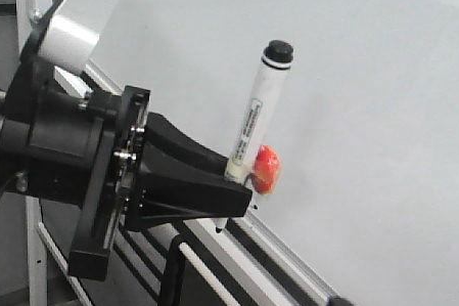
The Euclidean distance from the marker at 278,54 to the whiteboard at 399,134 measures 3.8 in.
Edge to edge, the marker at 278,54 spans 0.5 in.
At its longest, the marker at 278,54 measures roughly 3.2 in.
